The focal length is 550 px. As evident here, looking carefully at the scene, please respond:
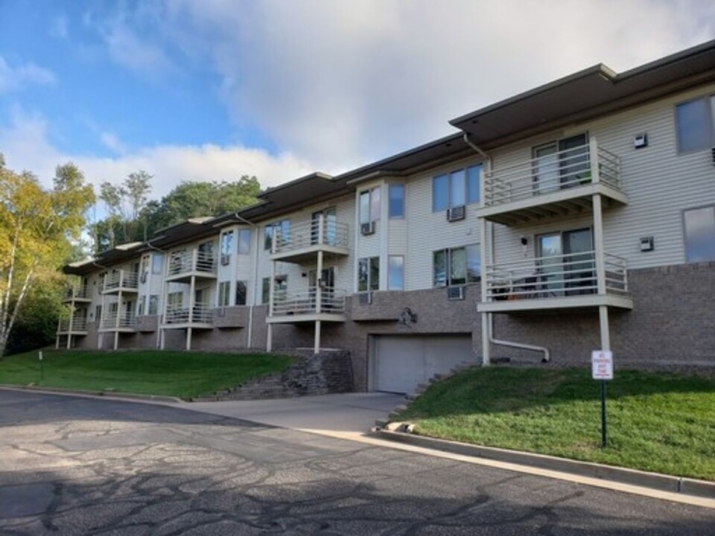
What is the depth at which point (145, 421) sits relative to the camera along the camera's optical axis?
12773mm

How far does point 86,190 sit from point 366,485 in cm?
3862

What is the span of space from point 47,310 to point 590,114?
49.0 metres

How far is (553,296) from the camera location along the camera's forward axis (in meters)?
15.4

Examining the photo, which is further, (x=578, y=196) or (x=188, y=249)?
(x=188, y=249)

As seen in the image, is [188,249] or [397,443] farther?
[188,249]

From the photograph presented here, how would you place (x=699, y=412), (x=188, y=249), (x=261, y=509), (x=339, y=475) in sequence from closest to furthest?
1. (x=261, y=509)
2. (x=339, y=475)
3. (x=699, y=412)
4. (x=188, y=249)

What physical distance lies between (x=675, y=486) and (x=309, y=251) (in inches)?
689

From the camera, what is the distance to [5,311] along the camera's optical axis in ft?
126

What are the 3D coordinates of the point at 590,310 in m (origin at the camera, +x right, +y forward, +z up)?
(6.15, 14.56, -1.11)

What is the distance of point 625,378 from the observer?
469 inches

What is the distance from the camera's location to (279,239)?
2711 cm

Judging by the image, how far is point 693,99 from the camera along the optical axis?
13867 mm

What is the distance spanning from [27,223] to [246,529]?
37.8 metres

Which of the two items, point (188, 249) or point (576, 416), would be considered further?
point (188, 249)

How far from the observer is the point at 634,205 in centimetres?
1458

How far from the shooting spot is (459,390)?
13242mm

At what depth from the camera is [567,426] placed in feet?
32.1

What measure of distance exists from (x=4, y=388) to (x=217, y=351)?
923 centimetres

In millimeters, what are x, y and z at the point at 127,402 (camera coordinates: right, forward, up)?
(-7177, 17219, -4199)

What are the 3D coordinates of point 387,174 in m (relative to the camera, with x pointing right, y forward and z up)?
(1.17, 21.41, 3.63)

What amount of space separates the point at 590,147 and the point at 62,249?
3711 cm

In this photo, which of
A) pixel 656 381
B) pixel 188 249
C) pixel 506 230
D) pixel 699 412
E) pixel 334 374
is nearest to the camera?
pixel 699 412
